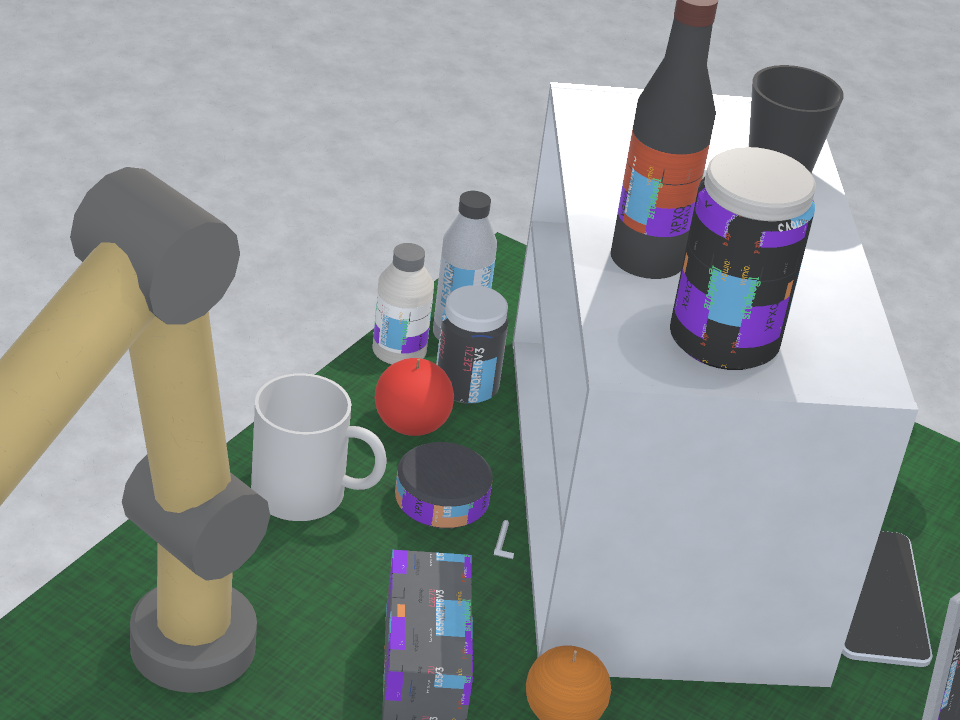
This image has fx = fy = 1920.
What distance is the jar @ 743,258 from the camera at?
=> It's roughly 136 centimeters from the lens.
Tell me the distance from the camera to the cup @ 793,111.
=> I'd estimate 158 centimeters.
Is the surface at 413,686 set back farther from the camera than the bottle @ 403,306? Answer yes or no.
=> no
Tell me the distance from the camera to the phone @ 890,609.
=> About 167 centimeters.
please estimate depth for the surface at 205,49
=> Looks like 421 centimeters.
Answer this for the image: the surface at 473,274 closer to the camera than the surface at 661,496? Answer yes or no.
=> no
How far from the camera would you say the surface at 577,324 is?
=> It's roughly 170 centimeters from the lens.
